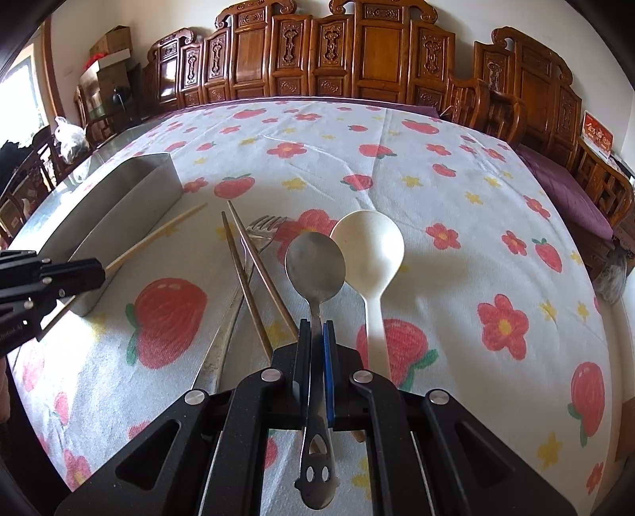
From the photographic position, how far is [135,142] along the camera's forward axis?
49.3cm

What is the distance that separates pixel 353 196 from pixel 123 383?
267 millimetres

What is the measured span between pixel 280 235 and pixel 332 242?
0.07 meters

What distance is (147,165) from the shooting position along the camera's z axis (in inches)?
10.04

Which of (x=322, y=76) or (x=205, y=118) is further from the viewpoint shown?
(x=322, y=76)

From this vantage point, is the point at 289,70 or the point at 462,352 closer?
the point at 462,352

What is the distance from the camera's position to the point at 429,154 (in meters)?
0.31

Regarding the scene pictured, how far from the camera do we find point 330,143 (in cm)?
33.2

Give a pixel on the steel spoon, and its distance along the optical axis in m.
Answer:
[316,266], 0.152 m

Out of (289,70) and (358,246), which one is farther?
(289,70)

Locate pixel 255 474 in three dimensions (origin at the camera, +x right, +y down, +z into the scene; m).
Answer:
(-0.014, 0.049, 0.041)

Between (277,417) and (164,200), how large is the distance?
0.27 m

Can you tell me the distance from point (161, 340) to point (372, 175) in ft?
0.88

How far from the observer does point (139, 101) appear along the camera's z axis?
3.908 ft

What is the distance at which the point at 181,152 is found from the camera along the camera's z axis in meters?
0.36

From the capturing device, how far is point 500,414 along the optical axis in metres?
0.10

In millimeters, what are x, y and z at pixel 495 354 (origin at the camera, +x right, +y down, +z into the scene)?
(128, 62, 131)

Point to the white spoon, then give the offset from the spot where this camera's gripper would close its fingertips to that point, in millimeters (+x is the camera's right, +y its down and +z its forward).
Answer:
(371, 246), offset (39, -52, 43)

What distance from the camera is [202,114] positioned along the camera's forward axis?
1.788 feet
